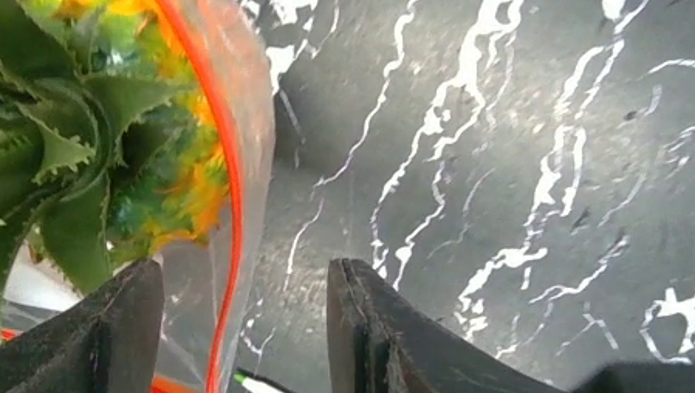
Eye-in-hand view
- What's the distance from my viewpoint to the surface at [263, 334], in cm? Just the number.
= 37
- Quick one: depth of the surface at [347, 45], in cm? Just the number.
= 35
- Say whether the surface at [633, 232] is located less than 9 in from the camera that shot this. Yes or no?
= no
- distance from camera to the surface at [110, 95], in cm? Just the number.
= 18
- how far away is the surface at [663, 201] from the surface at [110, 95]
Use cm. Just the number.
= 28
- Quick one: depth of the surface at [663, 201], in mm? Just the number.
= 349
